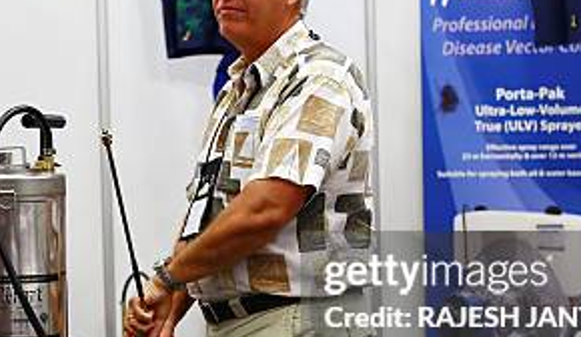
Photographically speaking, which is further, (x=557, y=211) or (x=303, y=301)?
(x=557, y=211)

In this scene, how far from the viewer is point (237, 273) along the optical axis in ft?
7.83

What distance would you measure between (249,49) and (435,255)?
2.91 metres

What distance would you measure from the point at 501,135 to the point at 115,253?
61.7 inches

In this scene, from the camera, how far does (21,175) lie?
8.16 feet

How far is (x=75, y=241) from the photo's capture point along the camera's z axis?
17.0ft

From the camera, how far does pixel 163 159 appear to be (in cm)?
524

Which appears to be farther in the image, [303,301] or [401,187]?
[401,187]

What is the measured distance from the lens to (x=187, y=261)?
7.64ft

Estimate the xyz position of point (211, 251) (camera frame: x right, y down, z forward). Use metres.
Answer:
(-0.14, 0.14, 2.30)

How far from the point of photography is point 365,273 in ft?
8.06

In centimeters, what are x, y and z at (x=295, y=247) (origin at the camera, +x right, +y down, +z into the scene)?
(1, 14, 236)

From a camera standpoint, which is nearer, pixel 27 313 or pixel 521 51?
pixel 27 313

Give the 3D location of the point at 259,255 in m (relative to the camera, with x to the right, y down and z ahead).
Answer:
(-0.06, 0.15, 2.36)

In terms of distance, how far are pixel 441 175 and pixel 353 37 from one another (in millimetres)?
657

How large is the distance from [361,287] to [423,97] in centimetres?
289

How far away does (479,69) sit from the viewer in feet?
17.1

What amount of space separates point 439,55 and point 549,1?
2.09 ft

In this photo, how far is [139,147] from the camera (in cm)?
522

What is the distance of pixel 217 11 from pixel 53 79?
9.14ft

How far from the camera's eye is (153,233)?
5239mm
